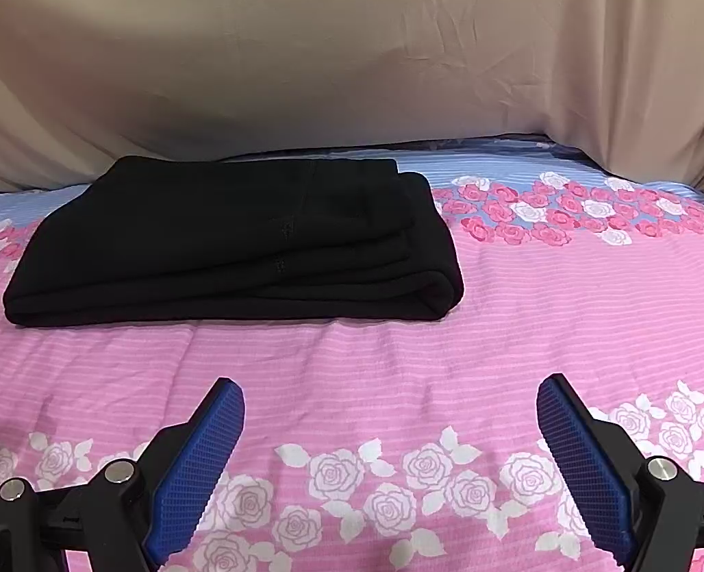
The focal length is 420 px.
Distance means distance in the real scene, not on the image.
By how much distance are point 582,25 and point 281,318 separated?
38.5 cm

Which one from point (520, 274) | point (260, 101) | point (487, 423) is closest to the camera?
point (487, 423)

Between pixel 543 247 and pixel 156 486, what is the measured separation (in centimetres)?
32.9

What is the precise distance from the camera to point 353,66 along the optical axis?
0.356 meters

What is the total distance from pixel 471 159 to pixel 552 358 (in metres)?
0.284

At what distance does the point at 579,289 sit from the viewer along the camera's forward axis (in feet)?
0.922

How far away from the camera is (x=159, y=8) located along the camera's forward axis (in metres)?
0.310

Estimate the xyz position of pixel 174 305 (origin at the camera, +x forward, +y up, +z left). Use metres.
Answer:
(0.264, -0.013, 0.118)

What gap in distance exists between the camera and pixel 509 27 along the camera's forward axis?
323mm

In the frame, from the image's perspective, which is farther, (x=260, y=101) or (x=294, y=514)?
(x=260, y=101)

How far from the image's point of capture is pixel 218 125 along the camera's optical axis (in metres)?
0.416

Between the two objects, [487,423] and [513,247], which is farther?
[513,247]

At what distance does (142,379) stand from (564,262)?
31.6 cm

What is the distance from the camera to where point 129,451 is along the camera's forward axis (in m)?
0.192

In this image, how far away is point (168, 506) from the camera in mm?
69

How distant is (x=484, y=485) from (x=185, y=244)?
0.225 meters

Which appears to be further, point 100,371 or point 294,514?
point 100,371

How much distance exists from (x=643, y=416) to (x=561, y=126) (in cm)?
33.5

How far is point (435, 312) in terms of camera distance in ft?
0.865

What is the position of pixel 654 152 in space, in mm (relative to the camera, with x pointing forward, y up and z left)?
(382, 154, -348)

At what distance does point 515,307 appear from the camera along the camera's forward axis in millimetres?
271

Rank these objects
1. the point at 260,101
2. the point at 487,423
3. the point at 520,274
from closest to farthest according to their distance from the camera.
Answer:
the point at 487,423 → the point at 520,274 → the point at 260,101

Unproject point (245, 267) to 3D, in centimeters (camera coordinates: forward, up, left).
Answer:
(26.2, 1.1, 6.7)
